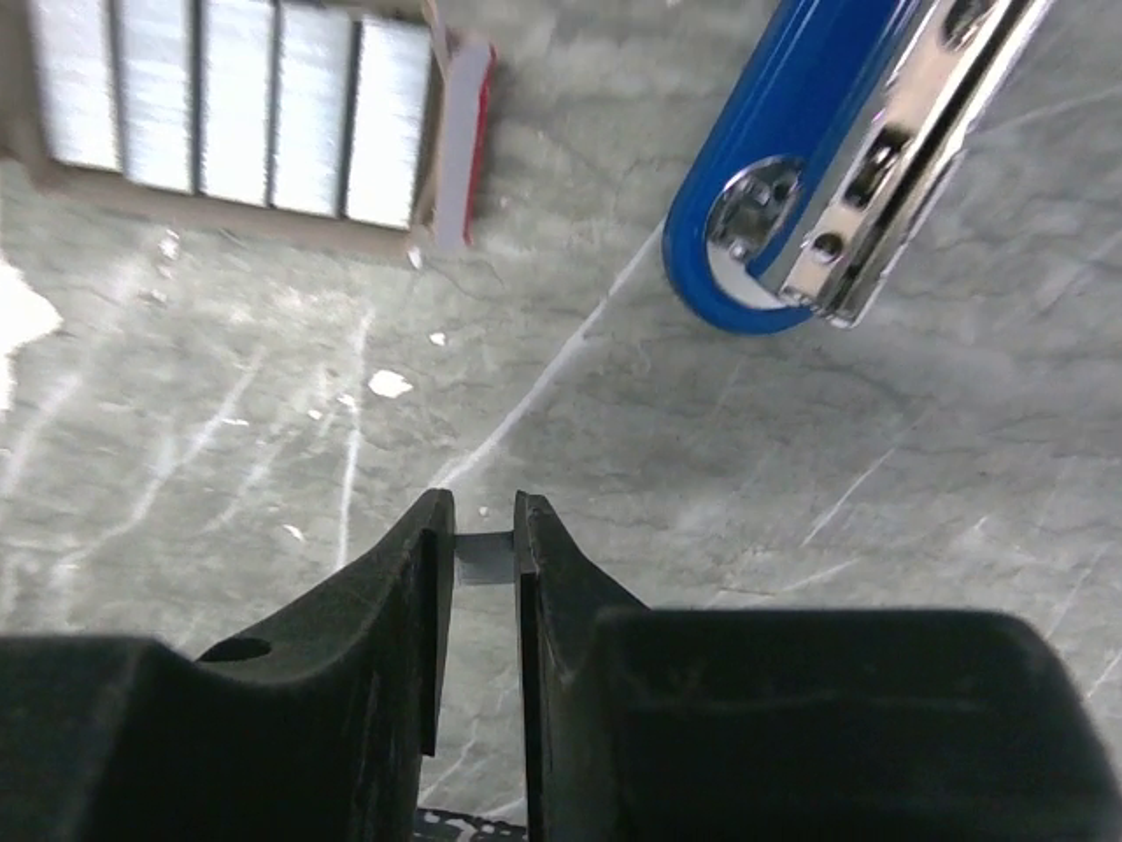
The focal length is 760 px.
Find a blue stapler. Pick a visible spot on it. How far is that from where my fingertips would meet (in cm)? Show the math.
Where the fingertips would meet: at (485, 513), depth ≈ 14.9 cm
Blue stapler: at (870, 79), depth ≈ 12.2 cm
Forward = object depth − fingertip depth = 12.2 − 14.9 = -2.7 cm
Right of the fingertips ≈ 6.3 cm
Down from the fingertips ≈ -7.3 cm
Distance = √(forward² + right² + down²) = √((-2.7)² + 6.3² + (-7.3)²) = 10.0 cm
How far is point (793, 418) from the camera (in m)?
0.17
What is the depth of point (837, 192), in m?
0.12
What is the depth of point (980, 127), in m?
0.14
